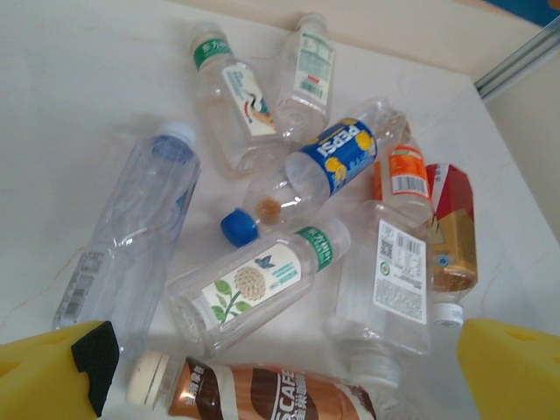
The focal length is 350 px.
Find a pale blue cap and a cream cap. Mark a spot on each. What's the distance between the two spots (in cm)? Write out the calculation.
Pale blue cap: pixel (178, 132), depth ~ 27.9 cm
Cream cap: pixel (147, 380), depth ~ 20.8 cm
Difference in the image plane ~ 16.7 cm
Depth difference = 27.9 - 20.8 = 7.1 cm
Straight-line distance = sqrt(difference in the image plane**2 + depth difference**2) = sqrt(16.7**2 + 7.1**2) = 18.1 cm
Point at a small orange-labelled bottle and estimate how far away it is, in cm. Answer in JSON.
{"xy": [402, 171], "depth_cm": 36.9}
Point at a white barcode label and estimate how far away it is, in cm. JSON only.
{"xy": [398, 271], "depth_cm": 31.3}
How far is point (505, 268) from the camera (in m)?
0.479
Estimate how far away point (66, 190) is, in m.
0.262
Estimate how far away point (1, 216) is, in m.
0.236
